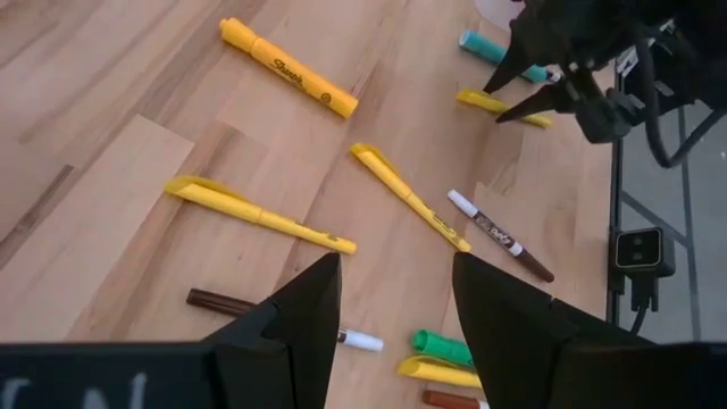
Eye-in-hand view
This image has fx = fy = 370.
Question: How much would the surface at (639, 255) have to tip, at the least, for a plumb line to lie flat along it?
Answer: 5°

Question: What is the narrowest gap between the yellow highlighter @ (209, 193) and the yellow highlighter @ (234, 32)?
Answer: 9.9cm

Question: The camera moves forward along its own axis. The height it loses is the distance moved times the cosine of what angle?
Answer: 30°

